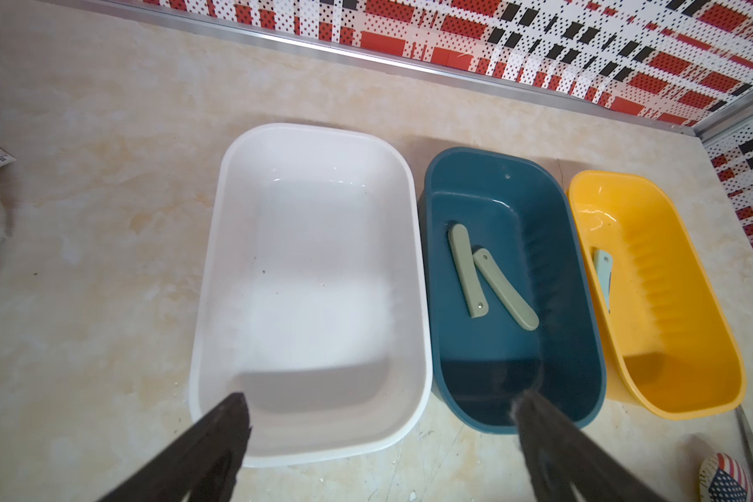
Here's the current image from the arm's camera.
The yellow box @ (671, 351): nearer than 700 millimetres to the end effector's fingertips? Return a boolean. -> true
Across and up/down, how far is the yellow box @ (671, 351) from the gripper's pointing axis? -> right: 354 millimetres, down: 172 millimetres
